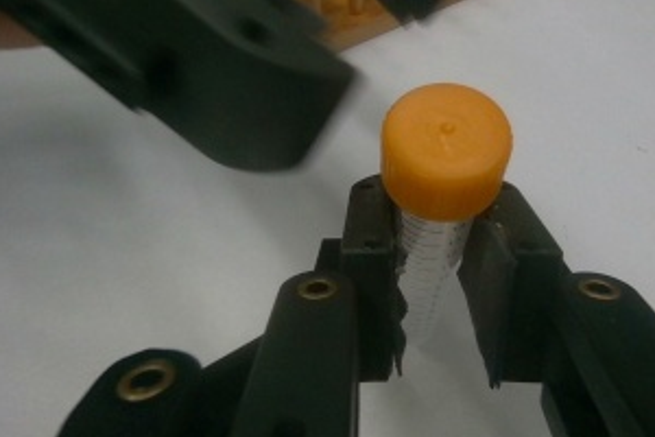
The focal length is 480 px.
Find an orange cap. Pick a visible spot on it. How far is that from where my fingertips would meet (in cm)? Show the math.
Where the fingertips would meet: at (421, 217), depth ≈ 11.2 cm
Orange cap: at (446, 134), depth ≈ 6.4 cm
Forward = object depth − fingertip depth = 6.4 − 11.2 = -4.8 cm
Right of the fingertips ≈ 0.0 cm
Down from the fingertips ≈ -1.4 cm
Straight-line distance = √(forward² + right² + down²) = √((-4.8)² + 0.0² + (-1.4)²) = 5.0 cm
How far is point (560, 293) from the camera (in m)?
0.071
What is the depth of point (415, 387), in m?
0.185
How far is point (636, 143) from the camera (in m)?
0.261
